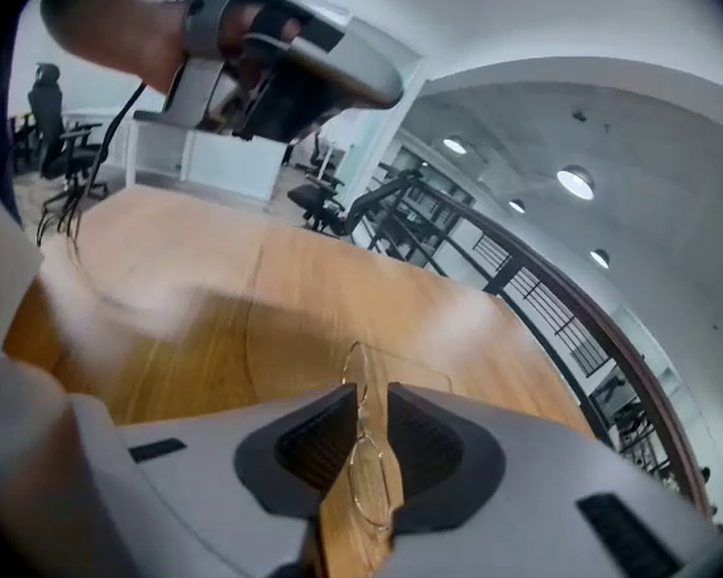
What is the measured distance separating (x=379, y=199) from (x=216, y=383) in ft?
5.092

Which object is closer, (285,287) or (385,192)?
(285,287)

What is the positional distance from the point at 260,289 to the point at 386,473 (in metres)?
0.200

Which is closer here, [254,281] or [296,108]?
[296,108]

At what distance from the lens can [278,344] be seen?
6.35 inches

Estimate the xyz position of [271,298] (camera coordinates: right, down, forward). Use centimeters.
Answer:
(-9.1, 0.9, 19.4)

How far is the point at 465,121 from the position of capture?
11.549 feet

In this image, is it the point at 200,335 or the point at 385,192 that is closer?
the point at 200,335

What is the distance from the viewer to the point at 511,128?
272.4cm

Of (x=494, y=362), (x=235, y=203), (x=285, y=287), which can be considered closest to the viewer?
(x=285, y=287)

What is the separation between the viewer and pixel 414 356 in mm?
225

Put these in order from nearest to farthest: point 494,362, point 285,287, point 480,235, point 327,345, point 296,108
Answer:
point 296,108 → point 327,345 → point 285,287 → point 494,362 → point 480,235

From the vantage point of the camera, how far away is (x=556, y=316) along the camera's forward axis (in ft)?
13.659

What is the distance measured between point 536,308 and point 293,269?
6.788m

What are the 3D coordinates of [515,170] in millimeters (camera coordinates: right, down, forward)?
(3851, -3008, 3774)

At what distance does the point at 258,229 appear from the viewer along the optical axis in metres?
0.272

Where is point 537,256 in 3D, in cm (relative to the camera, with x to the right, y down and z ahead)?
(72.7, -13.6, 64.8)

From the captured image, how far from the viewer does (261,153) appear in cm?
177.4

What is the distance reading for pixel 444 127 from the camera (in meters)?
3.758

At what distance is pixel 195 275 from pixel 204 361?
0.306 feet

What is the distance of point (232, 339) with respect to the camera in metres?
0.144

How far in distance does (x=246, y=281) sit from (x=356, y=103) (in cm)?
19.0

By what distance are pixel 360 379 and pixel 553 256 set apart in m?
6.668
